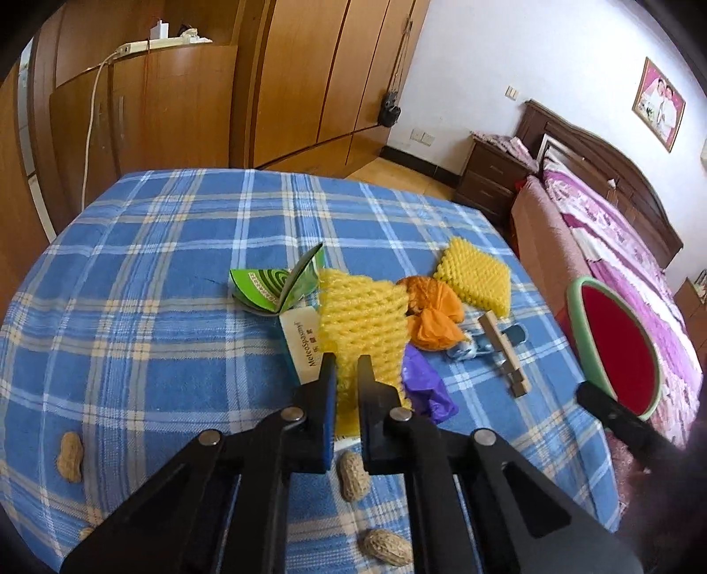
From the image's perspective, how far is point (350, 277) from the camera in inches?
5.58

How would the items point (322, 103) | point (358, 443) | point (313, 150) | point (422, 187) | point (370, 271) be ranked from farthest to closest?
1. point (422, 187)
2. point (313, 150)
3. point (322, 103)
4. point (370, 271)
5. point (358, 443)

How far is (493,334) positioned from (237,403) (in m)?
0.19

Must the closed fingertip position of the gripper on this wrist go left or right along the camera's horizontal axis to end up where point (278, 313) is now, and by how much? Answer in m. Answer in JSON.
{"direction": "left", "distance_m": 0.042}

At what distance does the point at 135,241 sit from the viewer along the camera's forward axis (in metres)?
0.19

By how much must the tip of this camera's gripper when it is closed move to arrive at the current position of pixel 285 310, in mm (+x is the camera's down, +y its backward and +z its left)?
(-24, -29, 38)

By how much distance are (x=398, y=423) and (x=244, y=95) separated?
0.82 m

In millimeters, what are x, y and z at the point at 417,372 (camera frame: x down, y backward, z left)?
(47, -151, -39)

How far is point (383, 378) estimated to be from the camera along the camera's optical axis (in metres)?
0.13

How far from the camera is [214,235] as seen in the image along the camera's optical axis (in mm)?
221

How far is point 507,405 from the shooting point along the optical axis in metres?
0.17

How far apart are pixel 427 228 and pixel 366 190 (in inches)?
3.82

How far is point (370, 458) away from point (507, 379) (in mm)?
174

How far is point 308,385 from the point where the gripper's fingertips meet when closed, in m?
0.04

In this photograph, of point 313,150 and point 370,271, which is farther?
point 313,150

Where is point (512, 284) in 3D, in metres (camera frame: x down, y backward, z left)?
(-0.009, -0.278, -0.191)

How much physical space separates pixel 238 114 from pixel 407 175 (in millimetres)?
1570

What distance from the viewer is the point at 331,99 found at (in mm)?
902

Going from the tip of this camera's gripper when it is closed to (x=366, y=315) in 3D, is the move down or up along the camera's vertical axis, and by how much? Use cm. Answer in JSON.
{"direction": "up", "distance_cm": 2.3}

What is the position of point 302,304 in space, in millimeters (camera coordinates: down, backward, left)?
(8, -174, 31)

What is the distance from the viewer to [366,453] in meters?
0.07

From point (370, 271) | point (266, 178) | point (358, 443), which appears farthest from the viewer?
point (266, 178)

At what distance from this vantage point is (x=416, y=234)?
295mm

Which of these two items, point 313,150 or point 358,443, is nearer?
point 358,443

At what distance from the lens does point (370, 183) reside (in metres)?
1.66

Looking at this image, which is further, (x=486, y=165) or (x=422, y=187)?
(x=422, y=187)

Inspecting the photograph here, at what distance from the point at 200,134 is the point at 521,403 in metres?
0.84
